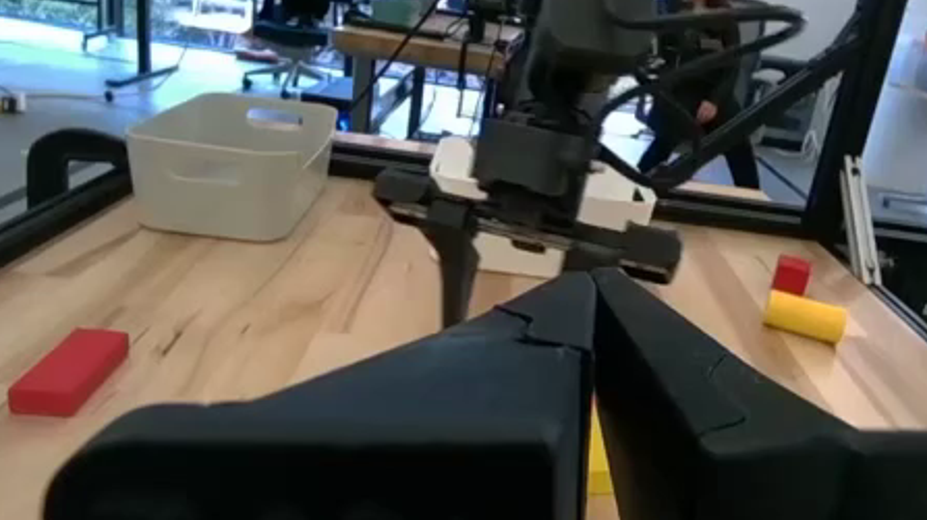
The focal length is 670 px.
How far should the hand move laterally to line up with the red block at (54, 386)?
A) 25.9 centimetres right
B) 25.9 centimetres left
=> B
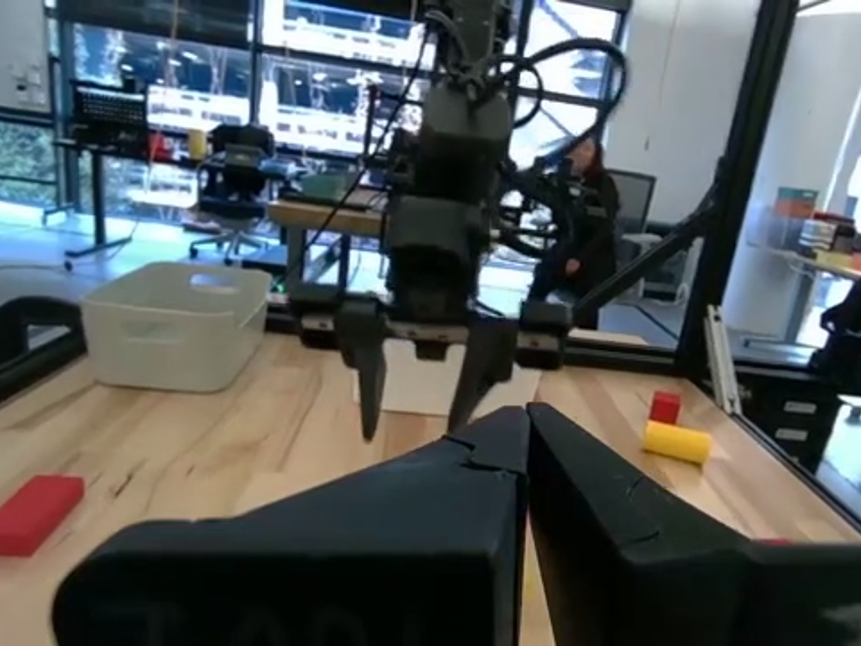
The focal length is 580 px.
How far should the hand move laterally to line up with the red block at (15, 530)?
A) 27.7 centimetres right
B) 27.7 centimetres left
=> B
